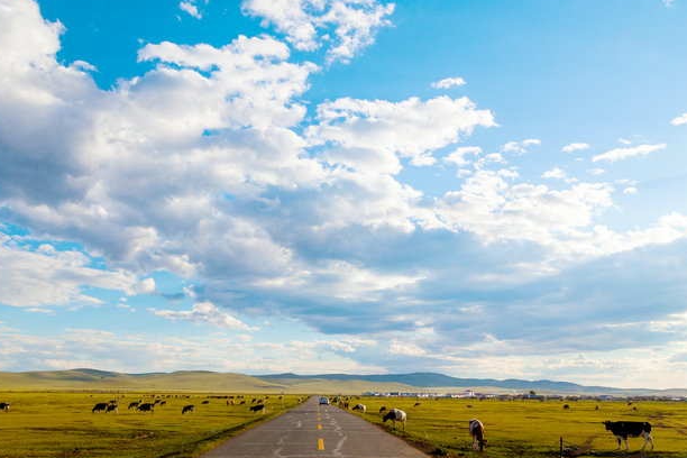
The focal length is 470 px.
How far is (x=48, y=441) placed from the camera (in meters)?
27.4

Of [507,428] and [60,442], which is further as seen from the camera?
[507,428]

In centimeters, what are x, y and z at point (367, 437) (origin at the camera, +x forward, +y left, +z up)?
(2843, -134, -1249)

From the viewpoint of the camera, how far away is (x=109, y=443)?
1063 inches

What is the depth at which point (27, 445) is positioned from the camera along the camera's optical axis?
2539 centimetres

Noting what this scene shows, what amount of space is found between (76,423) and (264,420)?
16903 millimetres

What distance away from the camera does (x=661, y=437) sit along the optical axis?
142 feet

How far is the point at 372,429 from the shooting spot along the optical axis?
35106 millimetres

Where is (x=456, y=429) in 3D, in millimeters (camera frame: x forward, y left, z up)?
(42965, -9827, -17906)

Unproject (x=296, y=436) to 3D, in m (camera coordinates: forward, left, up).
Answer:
(27.54, 2.80, -12.17)

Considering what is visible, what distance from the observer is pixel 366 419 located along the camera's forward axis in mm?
48600

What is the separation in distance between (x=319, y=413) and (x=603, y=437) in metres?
27.6

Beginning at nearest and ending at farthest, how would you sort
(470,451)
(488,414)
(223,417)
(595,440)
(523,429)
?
(470,451)
(595,440)
(523,429)
(223,417)
(488,414)

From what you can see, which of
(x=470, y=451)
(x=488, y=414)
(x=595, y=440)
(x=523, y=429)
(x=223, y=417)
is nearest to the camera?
(x=470, y=451)

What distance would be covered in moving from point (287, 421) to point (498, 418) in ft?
119

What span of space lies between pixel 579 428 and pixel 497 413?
95.5ft

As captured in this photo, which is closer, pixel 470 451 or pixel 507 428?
pixel 470 451

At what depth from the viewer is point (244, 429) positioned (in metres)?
34.2

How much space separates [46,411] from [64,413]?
6832 millimetres

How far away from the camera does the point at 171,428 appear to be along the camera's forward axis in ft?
127

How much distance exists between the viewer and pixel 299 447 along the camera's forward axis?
72.2 feet

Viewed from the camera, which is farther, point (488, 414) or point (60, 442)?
point (488, 414)

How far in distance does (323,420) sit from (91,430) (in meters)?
19.0
